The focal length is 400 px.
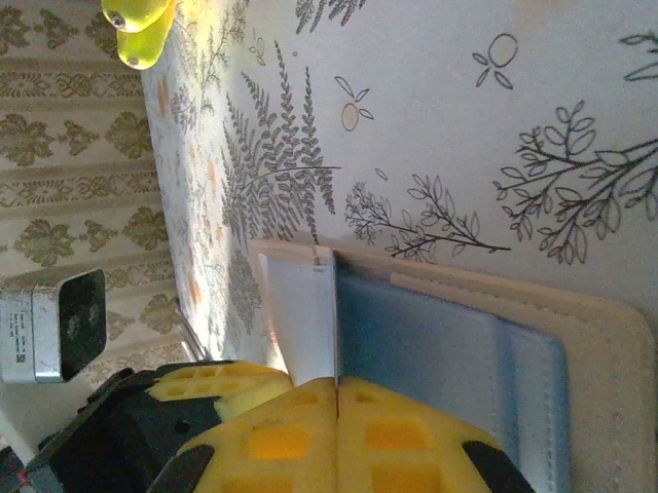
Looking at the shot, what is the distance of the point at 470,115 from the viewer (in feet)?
0.260

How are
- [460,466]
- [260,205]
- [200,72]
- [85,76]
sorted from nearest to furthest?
[460,466]
[260,205]
[200,72]
[85,76]

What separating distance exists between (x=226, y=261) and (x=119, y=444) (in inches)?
5.40

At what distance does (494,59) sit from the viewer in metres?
0.072

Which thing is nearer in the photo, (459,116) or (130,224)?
(459,116)

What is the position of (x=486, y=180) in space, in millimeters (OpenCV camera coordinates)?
(30, -13, 79)

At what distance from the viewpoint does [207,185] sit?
29.5 cm

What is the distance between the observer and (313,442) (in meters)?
0.067

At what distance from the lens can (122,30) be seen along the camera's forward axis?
0.629 feet

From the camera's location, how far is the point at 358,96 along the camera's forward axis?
0.111m

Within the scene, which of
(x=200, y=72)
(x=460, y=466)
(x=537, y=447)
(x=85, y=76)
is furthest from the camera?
(x=85, y=76)

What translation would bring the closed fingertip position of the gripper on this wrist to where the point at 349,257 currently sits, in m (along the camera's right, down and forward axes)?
(0.004, -0.032, 0.037)

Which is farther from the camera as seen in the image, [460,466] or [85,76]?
[85,76]

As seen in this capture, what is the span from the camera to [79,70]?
0.554 meters

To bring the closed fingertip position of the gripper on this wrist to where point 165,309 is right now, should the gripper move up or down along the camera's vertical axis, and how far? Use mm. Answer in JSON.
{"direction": "down", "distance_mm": 69}

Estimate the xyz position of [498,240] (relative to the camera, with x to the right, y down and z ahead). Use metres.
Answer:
(0.033, -0.001, 0.079)

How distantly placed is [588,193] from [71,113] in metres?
0.665

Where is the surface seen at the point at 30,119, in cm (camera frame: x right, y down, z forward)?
(-40.8, -17.1, 53.7)

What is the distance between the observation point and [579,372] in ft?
0.227

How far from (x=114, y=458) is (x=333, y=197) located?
14.2cm

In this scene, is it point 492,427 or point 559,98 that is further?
point 492,427

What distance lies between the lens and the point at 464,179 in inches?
3.29

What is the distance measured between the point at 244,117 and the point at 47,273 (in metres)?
0.112

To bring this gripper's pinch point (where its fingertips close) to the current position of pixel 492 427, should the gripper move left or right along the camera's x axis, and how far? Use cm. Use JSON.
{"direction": "right", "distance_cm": 3.4}

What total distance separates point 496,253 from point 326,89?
2.98 inches

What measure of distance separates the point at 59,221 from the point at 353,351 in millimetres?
593

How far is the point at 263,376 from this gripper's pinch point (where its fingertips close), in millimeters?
106
